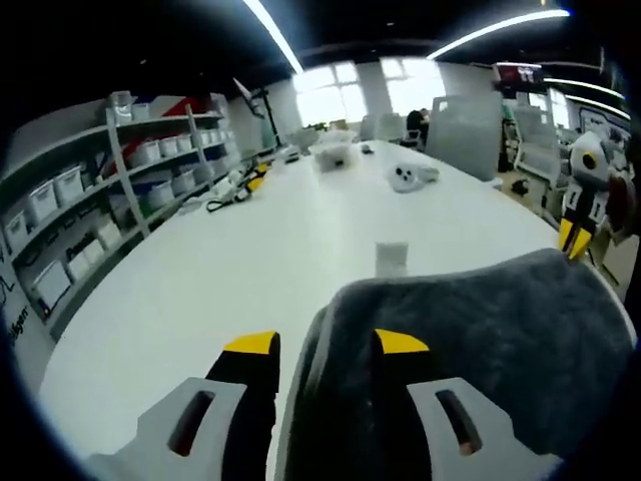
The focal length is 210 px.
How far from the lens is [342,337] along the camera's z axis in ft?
0.461

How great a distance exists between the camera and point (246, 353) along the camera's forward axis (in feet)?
0.261

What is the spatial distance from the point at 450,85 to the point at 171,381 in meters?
7.007

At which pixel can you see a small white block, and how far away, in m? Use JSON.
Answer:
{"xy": [390, 258], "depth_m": 0.176}

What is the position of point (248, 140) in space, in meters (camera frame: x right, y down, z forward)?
(-1.924, -2.513, 4.771)

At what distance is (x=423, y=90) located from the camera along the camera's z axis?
4246 millimetres

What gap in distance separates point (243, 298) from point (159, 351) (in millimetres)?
138

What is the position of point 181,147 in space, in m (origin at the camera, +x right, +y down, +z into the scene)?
(-1.967, -1.263, 2.249)

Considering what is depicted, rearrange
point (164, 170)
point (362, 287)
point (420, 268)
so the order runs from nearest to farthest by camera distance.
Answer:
point (362, 287), point (420, 268), point (164, 170)

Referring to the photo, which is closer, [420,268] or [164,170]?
[420,268]

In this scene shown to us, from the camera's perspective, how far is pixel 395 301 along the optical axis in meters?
0.161

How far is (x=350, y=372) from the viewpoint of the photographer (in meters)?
0.122

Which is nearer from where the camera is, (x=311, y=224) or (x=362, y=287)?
(x=362, y=287)

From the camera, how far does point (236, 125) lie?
4.572m

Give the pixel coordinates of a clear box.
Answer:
(331, 152)

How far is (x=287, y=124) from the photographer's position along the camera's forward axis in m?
4.839

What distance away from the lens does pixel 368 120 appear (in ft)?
10.054

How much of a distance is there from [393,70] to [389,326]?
624.0cm

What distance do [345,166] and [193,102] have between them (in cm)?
434.3

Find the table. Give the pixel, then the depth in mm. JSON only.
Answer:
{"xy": [201, 281], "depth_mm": 292}

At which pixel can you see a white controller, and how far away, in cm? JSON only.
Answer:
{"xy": [412, 176], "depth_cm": 39.5}
